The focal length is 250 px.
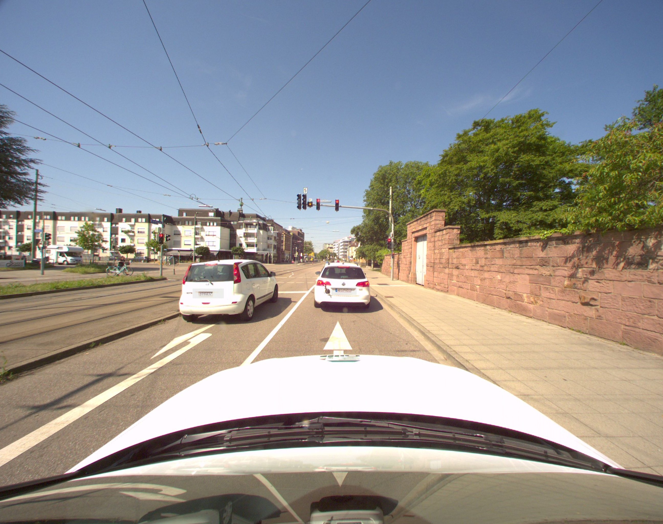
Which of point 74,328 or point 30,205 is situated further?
point 30,205

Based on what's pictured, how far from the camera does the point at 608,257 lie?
4259 millimetres

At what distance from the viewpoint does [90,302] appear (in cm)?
818

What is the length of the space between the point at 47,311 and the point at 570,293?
41.7ft

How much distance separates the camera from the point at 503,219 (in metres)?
14.1

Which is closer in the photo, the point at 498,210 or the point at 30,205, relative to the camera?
the point at 498,210

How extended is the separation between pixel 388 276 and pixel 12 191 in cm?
3621

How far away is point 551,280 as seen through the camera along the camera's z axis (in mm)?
5429

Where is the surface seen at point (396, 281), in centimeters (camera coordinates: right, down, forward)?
(430, 146, 1767)

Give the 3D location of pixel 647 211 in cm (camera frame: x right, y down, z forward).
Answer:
(436, -68, 348)

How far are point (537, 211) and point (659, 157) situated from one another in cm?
1676

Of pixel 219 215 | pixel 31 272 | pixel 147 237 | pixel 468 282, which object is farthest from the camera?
pixel 219 215

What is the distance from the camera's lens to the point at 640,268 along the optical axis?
383 cm

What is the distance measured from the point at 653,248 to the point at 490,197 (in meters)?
15.7

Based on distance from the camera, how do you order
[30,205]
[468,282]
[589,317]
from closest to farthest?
[589,317], [468,282], [30,205]

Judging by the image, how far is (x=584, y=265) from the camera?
4.71 meters

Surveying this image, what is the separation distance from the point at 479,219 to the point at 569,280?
44.7ft

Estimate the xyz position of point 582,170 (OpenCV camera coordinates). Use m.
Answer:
(4.05, -1.47, 4.08)

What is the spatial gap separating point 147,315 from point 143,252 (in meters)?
74.7

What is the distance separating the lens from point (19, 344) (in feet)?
13.9

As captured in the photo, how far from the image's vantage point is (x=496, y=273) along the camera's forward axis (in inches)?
290

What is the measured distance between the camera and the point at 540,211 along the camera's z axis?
1467 centimetres

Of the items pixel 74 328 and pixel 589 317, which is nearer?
pixel 589 317
